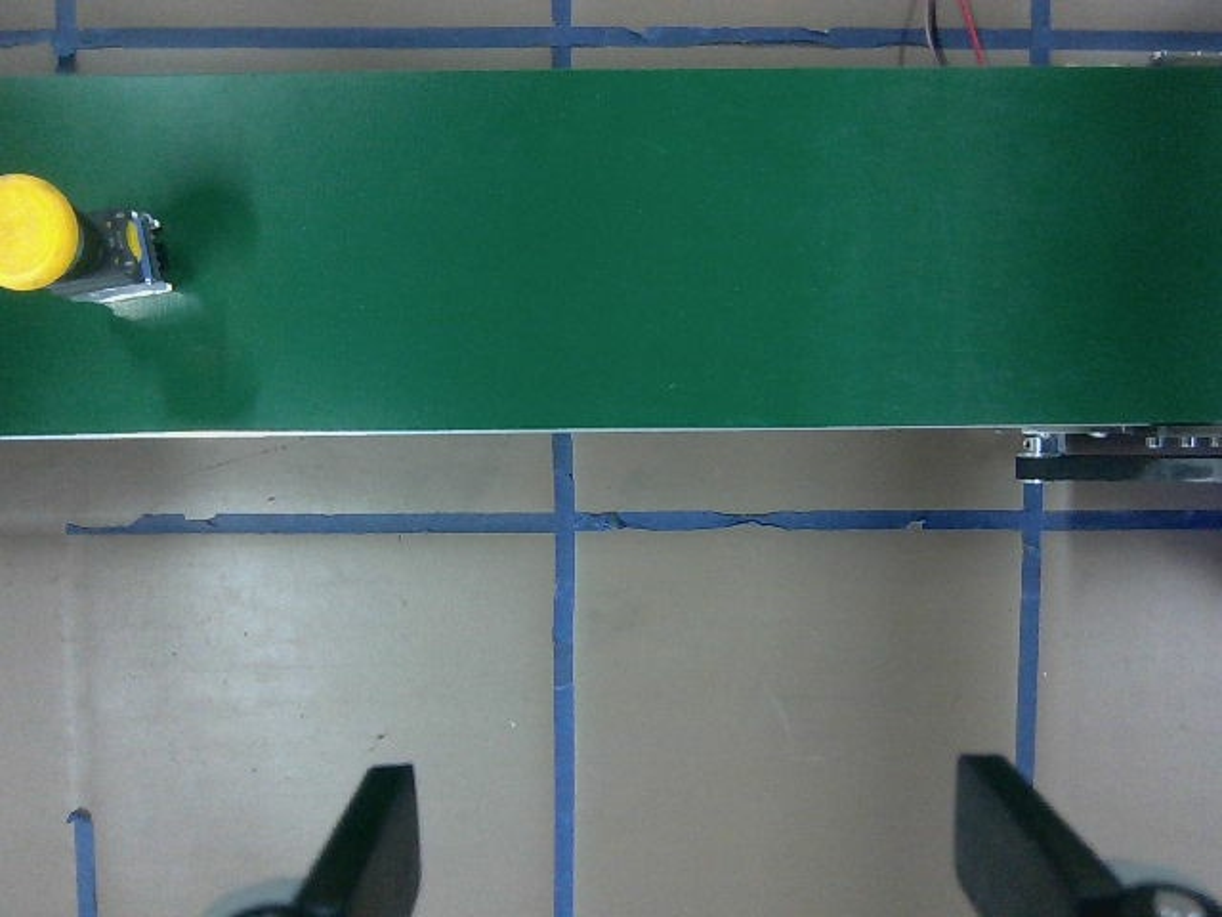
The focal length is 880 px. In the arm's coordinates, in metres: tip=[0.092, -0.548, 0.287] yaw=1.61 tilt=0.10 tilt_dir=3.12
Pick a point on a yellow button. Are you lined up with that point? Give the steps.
Yellow button: at (41, 230)
Going straight down, the gripper lands at: (638, 576)
Error right in the image ≈ -0.211 m
Error up in the image ≈ 0.144 m
Image right, in the arm's axes = (cos(yaw), sin(yaw)) = (cos(1.61), sin(1.61)) = (-0.039, 0.999)
Image up, in the arm's axes = (-sin(yaw), cos(yaw)) = (-0.999, -0.039)
Move = error right * image right + error up * image up = -0.211 * (-0.039, 0.999) + 0.144 * (-0.999, -0.039) = (-0.136, -0.216) m
New position = tip + move = (0.092, -0.548) + (-0.136, -0.216) = (-0.044, -0.764) m
Length of the move = sqrt((-0.136)^2 + (-0.216)^2) = 0.255 m
Lined up (within 0.02 m)? 0.255 >= 0.02, so no
